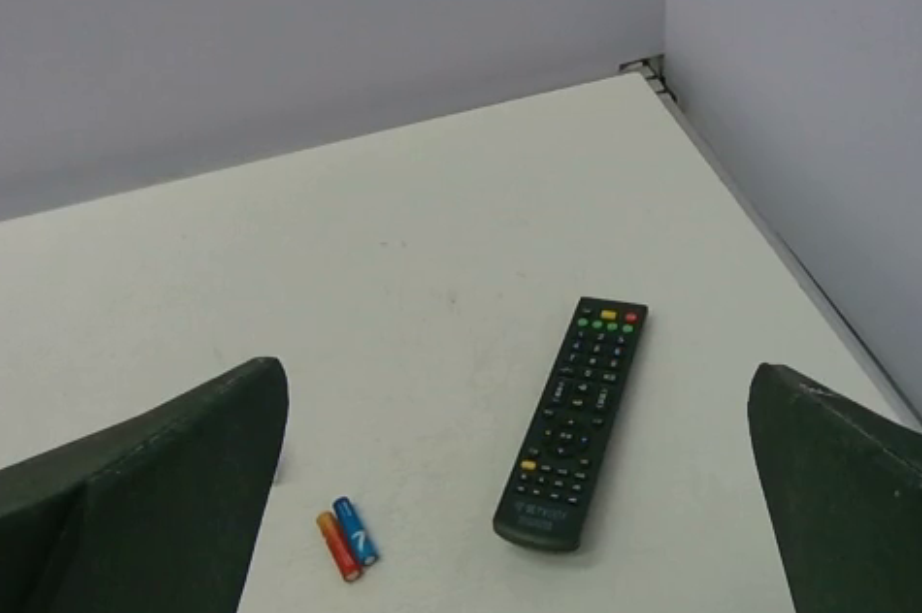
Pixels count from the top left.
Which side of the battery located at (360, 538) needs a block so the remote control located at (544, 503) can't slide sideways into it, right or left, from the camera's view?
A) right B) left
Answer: A)
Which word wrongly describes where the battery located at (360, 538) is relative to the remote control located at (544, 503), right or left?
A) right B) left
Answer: A)
